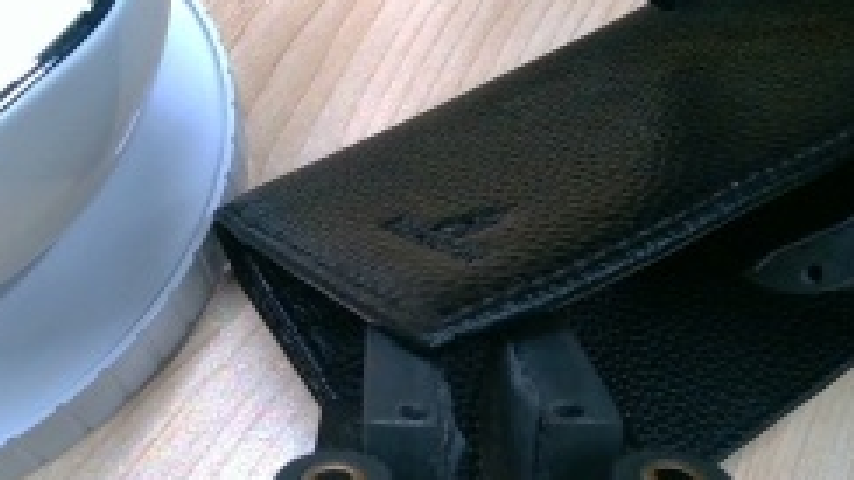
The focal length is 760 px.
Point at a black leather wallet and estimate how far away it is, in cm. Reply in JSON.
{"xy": [579, 201], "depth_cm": 10.3}
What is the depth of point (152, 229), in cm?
15.9
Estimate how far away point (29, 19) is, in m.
0.17
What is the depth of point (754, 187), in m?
0.10
